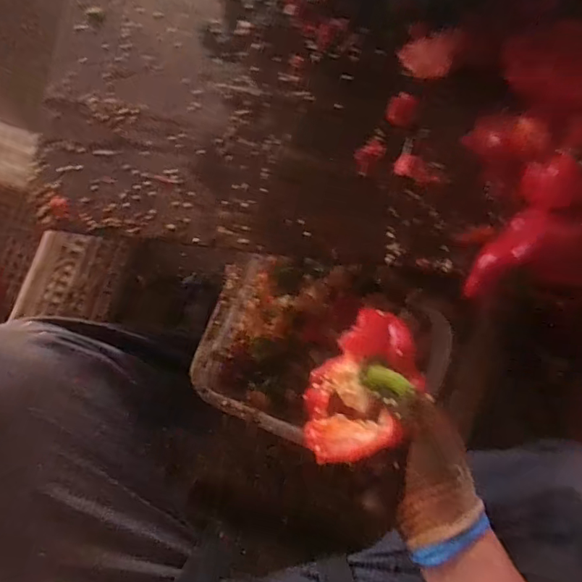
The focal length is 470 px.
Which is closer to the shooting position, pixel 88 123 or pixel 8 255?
pixel 88 123

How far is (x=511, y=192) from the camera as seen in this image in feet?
1.81

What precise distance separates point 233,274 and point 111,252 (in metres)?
0.28

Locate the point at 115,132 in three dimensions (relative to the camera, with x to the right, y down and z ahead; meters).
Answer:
(-0.210, -0.189, 0.568)

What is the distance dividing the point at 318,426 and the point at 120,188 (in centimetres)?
35.8

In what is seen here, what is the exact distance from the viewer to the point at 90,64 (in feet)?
1.92

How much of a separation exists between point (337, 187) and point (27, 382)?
496mm

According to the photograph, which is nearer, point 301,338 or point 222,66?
point 222,66

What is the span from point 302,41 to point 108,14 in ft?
0.81

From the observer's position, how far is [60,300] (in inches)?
28.26

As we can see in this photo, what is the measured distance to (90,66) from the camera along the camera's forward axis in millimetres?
585

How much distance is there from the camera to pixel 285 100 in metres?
0.58

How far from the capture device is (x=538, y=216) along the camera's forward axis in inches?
20.89

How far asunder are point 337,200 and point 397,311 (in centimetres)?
19.4

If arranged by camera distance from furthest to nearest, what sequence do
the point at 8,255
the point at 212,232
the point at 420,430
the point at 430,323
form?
the point at 8,255 > the point at 430,323 > the point at 212,232 > the point at 420,430

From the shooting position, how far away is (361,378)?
1.302ft

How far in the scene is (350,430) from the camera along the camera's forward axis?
39.3 cm

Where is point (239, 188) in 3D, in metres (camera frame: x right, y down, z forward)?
(-0.061, -0.120, 0.558)

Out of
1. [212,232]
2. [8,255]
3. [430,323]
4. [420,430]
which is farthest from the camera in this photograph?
[8,255]

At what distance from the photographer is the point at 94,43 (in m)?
0.59

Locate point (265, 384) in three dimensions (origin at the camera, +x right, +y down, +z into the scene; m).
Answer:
(-0.038, 0.138, 0.700)

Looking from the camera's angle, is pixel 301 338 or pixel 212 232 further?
pixel 301 338

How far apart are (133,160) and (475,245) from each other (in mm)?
422
